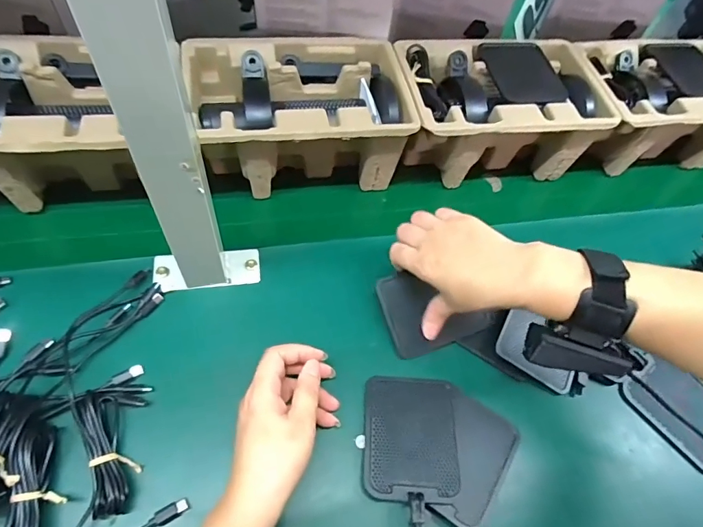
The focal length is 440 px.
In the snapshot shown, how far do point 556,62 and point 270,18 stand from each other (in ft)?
1.092

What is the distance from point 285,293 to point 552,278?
9.93 inches

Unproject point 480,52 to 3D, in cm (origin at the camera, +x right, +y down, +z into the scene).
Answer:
(15.0, -24.4, 51.2)

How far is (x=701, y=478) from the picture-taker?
1.272ft

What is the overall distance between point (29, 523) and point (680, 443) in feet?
1.737

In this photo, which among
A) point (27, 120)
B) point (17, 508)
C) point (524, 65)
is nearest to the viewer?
point (17, 508)

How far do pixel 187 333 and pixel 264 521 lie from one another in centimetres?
18.6

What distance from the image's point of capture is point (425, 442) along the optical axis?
36.7cm

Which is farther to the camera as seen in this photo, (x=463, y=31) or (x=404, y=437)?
(x=463, y=31)

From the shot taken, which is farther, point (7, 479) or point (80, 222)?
point (80, 222)

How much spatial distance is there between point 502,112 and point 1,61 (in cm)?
49.1

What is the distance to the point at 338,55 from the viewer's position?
496mm

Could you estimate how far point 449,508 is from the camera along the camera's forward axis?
340mm

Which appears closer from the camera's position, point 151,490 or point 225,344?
point 151,490

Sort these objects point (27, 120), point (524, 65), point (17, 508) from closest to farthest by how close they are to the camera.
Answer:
point (17, 508)
point (27, 120)
point (524, 65)

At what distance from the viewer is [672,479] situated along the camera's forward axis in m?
0.391

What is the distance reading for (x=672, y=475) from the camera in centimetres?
39.2

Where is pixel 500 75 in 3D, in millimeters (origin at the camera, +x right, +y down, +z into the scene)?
(168, -212, 498)

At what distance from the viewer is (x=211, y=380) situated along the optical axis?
39.9 centimetres

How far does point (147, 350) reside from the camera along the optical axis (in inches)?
15.42

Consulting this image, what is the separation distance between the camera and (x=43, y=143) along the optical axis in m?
0.366

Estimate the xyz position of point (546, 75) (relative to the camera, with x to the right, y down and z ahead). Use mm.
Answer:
(223, -216, 507)

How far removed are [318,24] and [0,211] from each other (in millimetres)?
401
